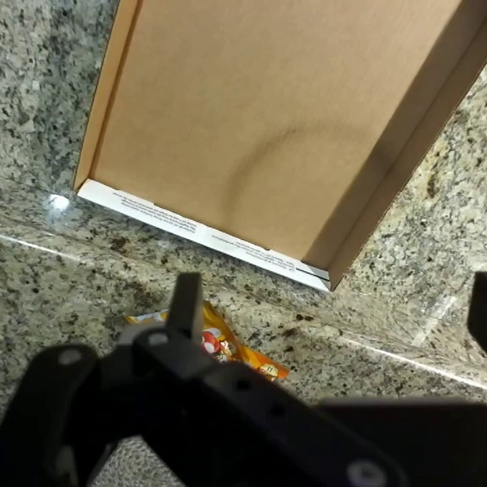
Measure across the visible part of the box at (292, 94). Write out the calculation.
Physical size ~ 33.9 cm
Edges: (113, 25), (428, 147)
Size in pixels = sqrt((428 - 113)**2 + (147 - 25)**2) = 338 px
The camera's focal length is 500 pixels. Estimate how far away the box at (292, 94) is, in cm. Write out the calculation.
Depth = focal length * physical size / size in pixels = 500 * 33.9 / 338 = 50.1 cm
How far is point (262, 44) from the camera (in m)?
0.497
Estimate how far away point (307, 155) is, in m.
0.547
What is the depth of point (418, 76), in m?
0.507
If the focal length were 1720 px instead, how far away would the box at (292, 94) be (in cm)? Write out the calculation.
Depth = focal length * physical size / size in pixels = 1720 * 33.9 / 338 = 172.5 cm
